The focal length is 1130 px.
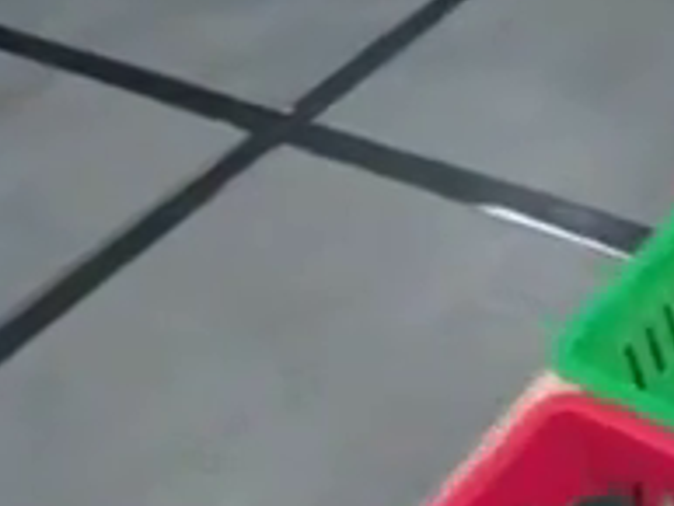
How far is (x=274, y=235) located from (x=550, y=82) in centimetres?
58.6

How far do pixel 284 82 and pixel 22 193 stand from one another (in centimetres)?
51.8

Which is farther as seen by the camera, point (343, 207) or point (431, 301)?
point (343, 207)

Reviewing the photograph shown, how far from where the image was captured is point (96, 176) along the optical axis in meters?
2.231

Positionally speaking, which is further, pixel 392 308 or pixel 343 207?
pixel 343 207

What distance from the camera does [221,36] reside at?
2568 millimetres

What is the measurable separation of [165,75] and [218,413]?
1042mm

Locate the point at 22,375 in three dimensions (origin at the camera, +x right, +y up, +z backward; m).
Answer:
(-0.450, -0.187, -1.827)

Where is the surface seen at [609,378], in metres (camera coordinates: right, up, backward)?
(0.050, -0.023, -0.204)

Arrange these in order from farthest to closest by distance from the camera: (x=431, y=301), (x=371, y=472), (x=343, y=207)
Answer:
(x=343, y=207) > (x=431, y=301) > (x=371, y=472)

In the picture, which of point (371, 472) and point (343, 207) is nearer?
point (371, 472)

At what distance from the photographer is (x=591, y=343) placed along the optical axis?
8.46 inches

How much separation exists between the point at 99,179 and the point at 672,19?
1108 millimetres

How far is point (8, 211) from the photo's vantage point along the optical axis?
222.0 centimetres

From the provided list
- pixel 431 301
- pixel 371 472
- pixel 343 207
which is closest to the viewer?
pixel 371 472

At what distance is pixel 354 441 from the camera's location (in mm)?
1519

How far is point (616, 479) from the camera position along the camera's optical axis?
0.199 metres

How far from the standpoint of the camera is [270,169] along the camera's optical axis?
209.9cm

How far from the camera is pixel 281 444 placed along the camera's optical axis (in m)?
1.553

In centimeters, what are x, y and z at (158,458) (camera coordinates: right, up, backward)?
(-22.9, -27.9, -159.7)

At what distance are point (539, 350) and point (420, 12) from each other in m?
1.083

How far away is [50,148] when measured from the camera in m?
2.357

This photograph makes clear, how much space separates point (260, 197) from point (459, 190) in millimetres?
354
